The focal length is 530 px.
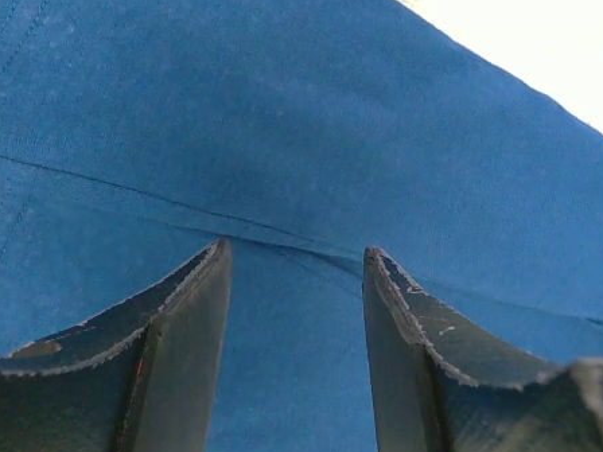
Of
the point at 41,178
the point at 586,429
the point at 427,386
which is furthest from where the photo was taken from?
the point at 41,178

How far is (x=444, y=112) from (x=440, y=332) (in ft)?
0.527

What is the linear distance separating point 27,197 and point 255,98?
0.086 metres

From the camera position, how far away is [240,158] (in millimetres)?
200

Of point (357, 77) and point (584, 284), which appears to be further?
point (584, 284)

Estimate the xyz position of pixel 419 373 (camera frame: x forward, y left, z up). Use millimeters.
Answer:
(70, -16, -19)

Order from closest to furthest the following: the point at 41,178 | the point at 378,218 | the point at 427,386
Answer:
the point at 427,386
the point at 41,178
the point at 378,218

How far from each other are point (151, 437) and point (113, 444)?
16mm

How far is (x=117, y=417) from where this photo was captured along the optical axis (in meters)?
0.070

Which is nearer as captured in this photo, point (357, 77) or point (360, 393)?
point (357, 77)

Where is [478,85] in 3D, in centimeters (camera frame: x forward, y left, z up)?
(22.8, -7.9, 6.3)

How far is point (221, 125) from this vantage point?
0.636 feet

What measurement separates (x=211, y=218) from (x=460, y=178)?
4.58 inches

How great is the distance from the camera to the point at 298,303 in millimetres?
233

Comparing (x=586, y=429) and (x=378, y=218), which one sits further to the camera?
(x=378, y=218)

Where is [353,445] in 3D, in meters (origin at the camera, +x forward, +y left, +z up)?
(0.279, -0.027, -0.114)

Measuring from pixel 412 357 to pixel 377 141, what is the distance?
155 mm

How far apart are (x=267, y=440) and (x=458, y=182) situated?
0.493ft

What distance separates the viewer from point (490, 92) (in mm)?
232

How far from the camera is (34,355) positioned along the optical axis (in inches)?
2.82

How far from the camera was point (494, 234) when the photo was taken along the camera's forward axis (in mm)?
259

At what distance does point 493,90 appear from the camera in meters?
0.232

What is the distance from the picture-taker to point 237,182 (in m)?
0.203
